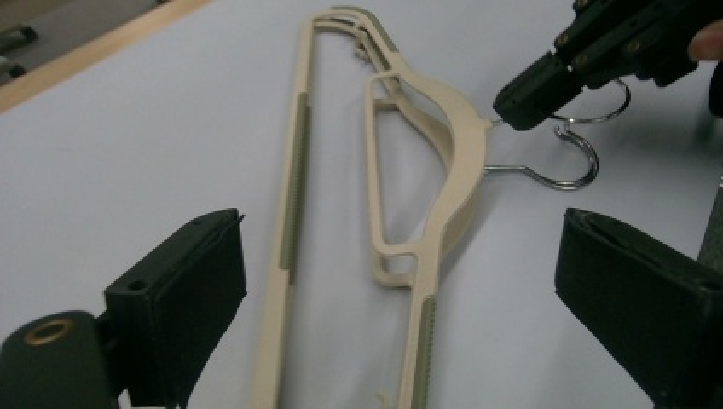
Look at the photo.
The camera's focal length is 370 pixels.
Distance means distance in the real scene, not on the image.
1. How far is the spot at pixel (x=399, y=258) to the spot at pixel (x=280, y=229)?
Around 2.9 inches.
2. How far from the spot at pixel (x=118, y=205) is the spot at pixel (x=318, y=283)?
Around 6.2 inches.
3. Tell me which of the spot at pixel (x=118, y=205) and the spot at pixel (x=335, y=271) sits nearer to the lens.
The spot at pixel (x=335, y=271).
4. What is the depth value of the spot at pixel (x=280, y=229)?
Around 9.0 inches.
